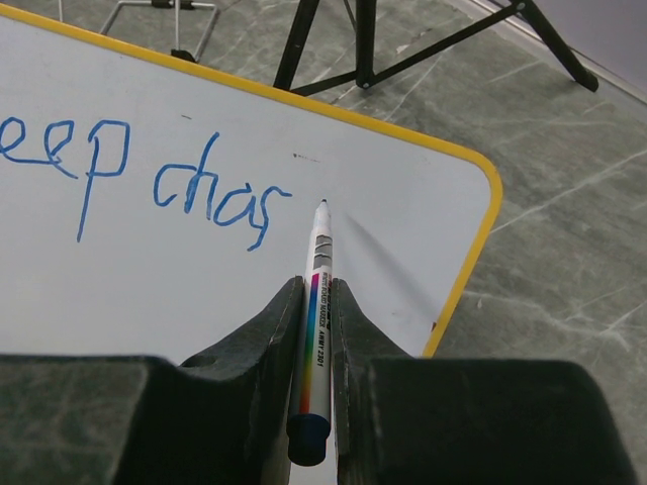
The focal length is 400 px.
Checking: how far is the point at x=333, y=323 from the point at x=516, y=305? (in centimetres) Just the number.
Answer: 28.5
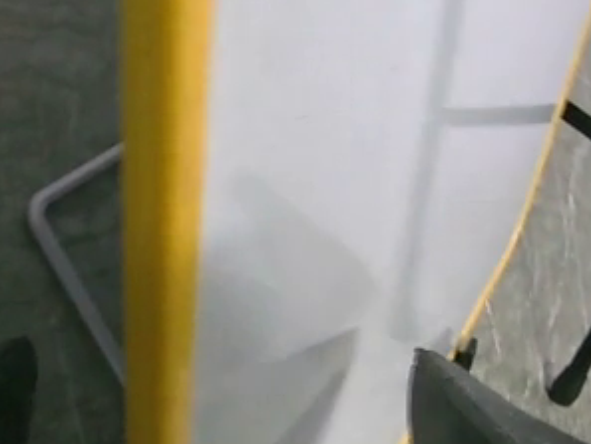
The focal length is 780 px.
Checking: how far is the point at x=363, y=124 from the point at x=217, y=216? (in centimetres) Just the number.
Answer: 4.5
